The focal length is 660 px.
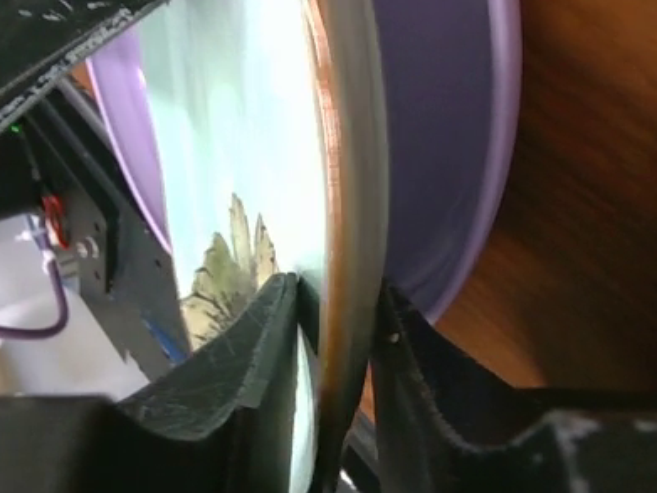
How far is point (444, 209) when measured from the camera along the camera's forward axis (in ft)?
0.54

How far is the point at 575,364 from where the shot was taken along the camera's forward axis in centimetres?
16.4

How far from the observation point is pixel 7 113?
0.497 feet

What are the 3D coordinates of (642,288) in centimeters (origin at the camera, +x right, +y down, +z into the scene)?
(6.8, 0.9, 14.3)

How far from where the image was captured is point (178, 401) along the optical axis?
0.08m

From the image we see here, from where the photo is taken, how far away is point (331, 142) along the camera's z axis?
0.10 m

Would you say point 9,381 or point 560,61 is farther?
point 9,381

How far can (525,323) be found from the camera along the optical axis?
172mm

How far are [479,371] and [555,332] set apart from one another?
83mm

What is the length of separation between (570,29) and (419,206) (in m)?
0.06

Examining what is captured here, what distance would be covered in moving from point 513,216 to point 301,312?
60mm

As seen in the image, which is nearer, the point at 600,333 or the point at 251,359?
the point at 251,359

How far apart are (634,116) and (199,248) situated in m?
0.15

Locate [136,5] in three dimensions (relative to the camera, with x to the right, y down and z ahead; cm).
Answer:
(-4.3, -5.4, 14.7)

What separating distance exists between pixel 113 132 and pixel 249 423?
0.26 metres

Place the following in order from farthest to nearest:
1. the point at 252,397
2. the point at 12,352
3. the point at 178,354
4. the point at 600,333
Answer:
the point at 12,352 → the point at 178,354 → the point at 600,333 → the point at 252,397

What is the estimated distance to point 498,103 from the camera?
0.13 meters

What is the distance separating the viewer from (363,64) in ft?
0.33

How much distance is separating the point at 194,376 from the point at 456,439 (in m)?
0.04

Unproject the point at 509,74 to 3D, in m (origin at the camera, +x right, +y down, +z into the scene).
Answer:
(0.036, -0.034, 0.128)

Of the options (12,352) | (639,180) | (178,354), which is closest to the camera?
(639,180)

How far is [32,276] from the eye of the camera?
1.770 ft
